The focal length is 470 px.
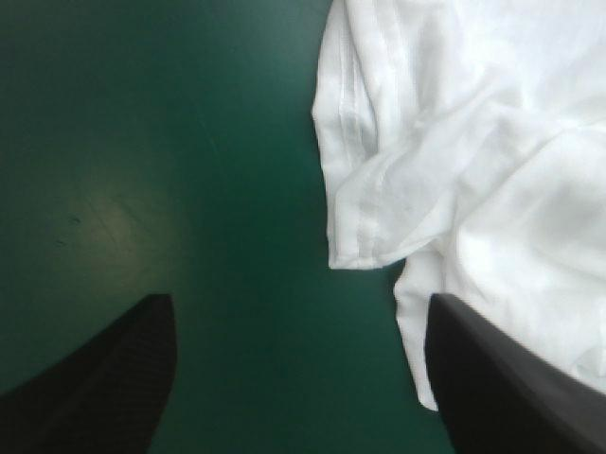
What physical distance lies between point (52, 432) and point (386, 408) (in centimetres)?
19.8

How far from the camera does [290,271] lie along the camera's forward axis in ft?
0.72

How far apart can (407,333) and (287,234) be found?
2.88 inches

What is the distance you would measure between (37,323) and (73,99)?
4.25 inches

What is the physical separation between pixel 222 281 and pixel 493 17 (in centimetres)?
16.5

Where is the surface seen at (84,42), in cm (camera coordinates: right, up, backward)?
(-9.3, 7.0, -20.4)

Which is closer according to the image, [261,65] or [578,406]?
[578,406]

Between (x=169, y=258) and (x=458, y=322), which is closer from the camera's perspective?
(x=458, y=322)

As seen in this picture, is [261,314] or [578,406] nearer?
[578,406]

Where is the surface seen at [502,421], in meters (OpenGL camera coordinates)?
(0.034, -0.037, -0.080)

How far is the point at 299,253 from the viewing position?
21.8 cm

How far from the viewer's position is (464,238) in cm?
21.3

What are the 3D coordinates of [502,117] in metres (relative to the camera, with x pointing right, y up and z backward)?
(0.087, 0.037, -0.203)

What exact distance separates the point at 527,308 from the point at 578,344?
1.21 inches

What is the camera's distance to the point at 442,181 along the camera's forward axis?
209 millimetres

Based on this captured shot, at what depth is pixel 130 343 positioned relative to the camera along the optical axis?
0.301 ft

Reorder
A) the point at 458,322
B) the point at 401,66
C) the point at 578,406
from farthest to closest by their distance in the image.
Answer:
the point at 401,66 → the point at 458,322 → the point at 578,406

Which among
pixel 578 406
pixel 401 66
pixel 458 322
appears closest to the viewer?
pixel 578 406

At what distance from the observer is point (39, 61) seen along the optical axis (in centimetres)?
20.5

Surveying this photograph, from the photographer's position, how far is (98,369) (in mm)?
81

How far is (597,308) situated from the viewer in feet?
0.72

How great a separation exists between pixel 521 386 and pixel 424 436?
18.3cm

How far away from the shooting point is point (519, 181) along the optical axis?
0.21m
